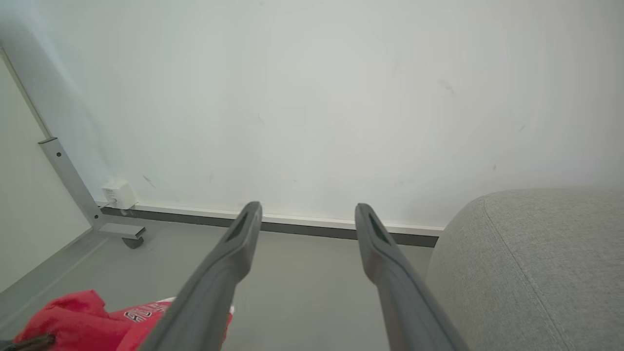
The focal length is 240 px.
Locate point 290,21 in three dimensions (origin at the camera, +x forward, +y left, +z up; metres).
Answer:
(0.481, 0.042, 0.354)

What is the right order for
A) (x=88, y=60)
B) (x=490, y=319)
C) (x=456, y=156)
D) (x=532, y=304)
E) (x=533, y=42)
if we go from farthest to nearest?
(x=88, y=60) → (x=456, y=156) → (x=533, y=42) → (x=490, y=319) → (x=532, y=304)

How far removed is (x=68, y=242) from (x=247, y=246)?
0.948m

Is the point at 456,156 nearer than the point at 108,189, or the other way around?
the point at 456,156

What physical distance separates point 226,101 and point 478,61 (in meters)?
0.557

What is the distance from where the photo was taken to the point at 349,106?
54.1 centimetres

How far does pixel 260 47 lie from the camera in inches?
20.45

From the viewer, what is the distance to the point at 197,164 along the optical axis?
0.731 meters

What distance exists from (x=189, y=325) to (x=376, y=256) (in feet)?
0.200

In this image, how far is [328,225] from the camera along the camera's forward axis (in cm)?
72.1

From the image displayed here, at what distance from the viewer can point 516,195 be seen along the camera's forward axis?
0.315 m

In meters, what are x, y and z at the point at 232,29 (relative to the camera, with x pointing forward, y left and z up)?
(0.514, 0.174, 0.359)

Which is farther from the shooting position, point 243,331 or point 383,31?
point 243,331

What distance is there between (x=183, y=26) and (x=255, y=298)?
0.667m

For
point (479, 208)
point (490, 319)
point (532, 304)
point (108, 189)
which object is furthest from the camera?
point (108, 189)

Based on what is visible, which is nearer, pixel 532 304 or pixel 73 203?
pixel 532 304

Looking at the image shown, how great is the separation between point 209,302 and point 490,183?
670 mm

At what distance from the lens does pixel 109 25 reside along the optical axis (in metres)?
0.566

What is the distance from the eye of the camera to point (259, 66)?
1.775 ft

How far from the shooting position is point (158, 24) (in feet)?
1.774

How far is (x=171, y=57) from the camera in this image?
57.6cm

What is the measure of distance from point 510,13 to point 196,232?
984 mm

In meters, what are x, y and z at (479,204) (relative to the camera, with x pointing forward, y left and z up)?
(0.336, -0.240, -0.014)
